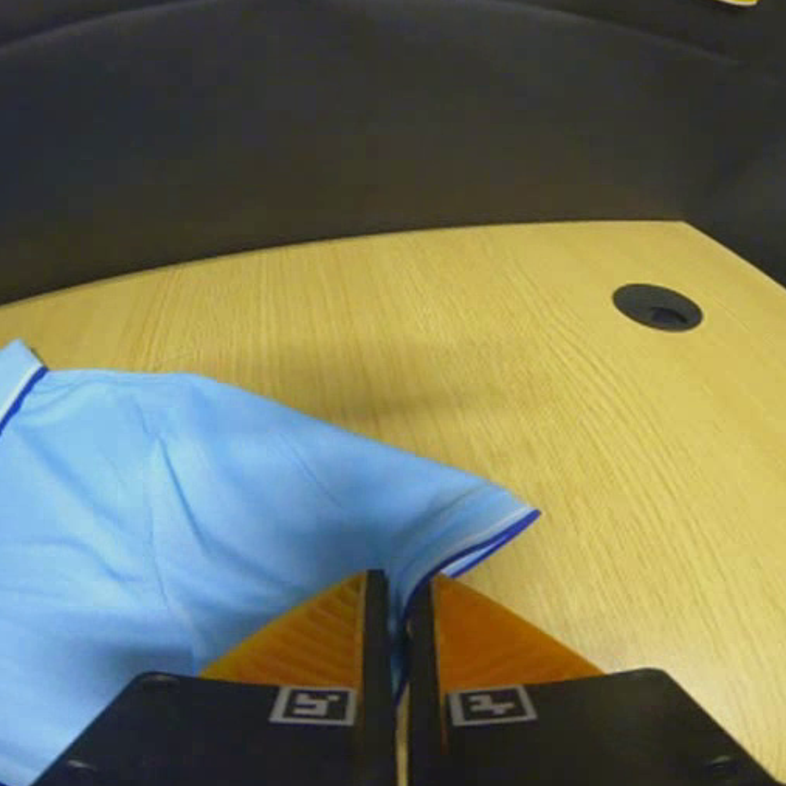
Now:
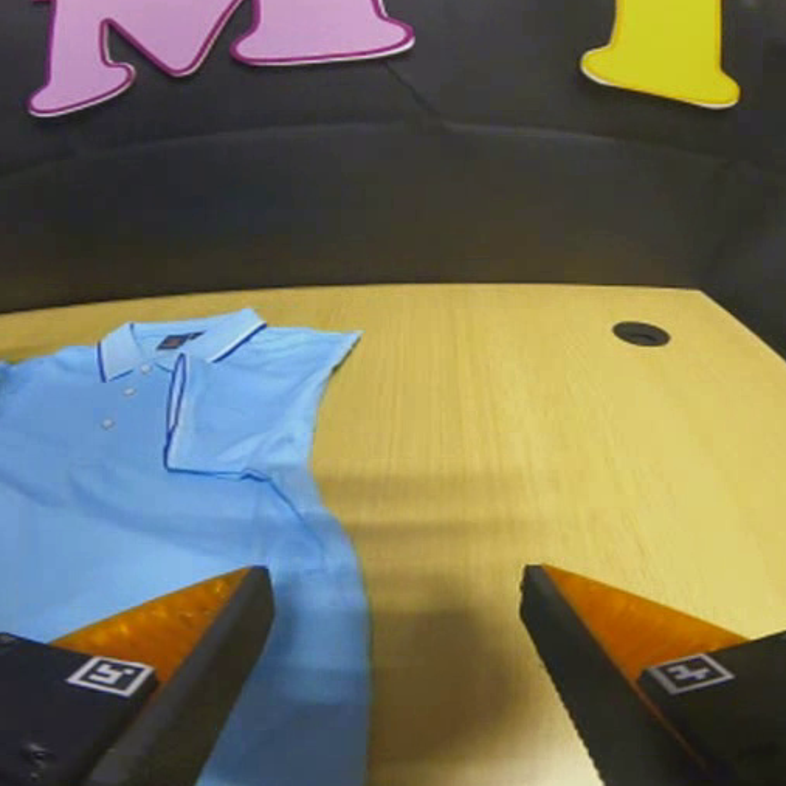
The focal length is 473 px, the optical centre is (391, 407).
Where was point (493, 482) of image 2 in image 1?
hidden
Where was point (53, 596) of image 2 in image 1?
out of view
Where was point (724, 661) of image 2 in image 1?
on the gripper
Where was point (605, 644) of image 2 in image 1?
on the gripper
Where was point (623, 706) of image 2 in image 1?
on the gripper
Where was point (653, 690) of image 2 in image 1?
on the gripper
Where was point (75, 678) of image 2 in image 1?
on the gripper
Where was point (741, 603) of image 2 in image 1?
out of view
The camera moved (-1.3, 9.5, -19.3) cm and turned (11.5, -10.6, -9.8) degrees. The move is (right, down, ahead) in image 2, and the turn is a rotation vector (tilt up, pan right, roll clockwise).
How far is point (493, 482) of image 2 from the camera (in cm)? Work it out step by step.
In image 1: hidden, so can't triangulate
Estimated depth ≈ 26.9 cm
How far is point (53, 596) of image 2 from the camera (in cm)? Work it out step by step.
In image 1: out of view, so can't triangulate
Estimated depth ≈ 18.7 cm
